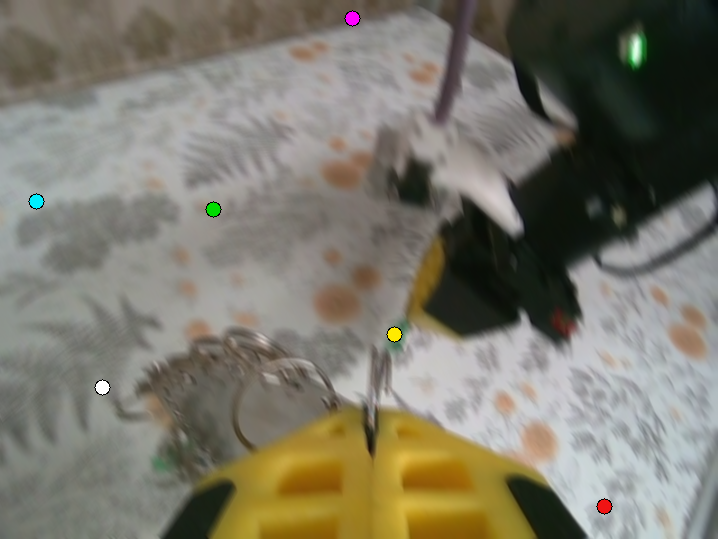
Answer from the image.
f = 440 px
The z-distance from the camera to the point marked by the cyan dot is 39 centimetres.
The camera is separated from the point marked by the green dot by 42 centimetres.
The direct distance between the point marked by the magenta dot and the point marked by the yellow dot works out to 65 centimetres.
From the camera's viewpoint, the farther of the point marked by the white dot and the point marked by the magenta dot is the point marked by the magenta dot.
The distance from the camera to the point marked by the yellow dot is 37 centimetres.
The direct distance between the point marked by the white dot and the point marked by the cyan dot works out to 20 centimetres.
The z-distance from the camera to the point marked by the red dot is 32 centimetres.
